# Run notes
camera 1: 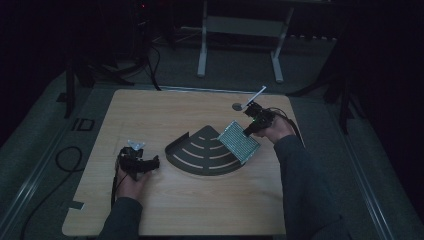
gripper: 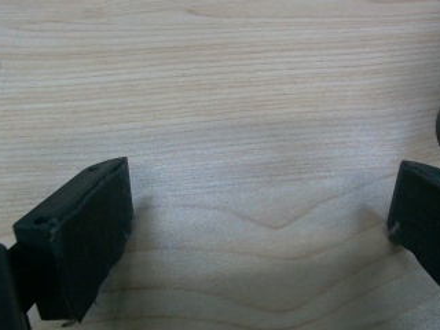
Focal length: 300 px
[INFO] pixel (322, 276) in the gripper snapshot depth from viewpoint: 10.3 cm
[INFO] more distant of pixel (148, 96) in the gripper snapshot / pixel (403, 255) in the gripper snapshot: pixel (148, 96) in the gripper snapshot
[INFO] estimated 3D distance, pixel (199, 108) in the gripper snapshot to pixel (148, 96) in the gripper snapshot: 2.5 cm
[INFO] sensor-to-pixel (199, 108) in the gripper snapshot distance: 13.4 cm
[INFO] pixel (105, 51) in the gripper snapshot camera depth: 14.9 cm
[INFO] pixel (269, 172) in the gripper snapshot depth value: 12.1 cm
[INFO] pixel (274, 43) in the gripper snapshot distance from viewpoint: 14.9 cm
